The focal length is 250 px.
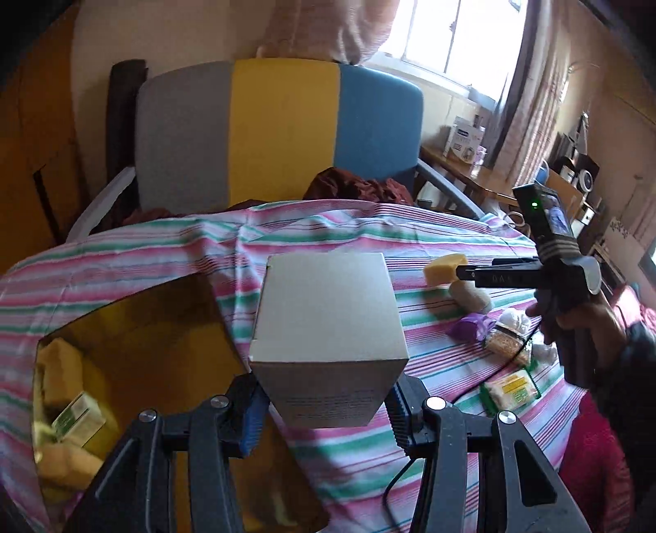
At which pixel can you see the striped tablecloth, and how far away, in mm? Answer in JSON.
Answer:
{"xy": [431, 246], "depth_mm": 470}

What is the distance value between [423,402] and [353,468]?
0.166 meters

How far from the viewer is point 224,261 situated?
332mm

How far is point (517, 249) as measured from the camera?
22.15 inches

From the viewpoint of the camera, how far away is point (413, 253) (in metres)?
0.442

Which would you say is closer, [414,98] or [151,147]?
[151,147]

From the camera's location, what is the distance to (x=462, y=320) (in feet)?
1.034

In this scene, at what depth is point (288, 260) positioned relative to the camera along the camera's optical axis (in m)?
0.101

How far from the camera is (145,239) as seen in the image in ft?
1.183

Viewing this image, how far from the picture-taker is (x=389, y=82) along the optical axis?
0.716m

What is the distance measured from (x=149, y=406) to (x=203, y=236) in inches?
10.50

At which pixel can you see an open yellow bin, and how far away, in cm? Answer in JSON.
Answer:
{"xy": [135, 328], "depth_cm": 25.2}

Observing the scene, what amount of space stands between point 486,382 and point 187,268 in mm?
446

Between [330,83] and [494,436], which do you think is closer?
[494,436]

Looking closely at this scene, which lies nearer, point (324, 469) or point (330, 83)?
point (324, 469)

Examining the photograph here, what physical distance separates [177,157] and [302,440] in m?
0.928

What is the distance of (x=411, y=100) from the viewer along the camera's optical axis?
770 mm

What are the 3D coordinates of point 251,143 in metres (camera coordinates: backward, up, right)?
(-0.741, 0.495, -0.257)

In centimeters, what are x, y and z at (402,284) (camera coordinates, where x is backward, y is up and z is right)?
(-37.9, 0.3, 11.8)
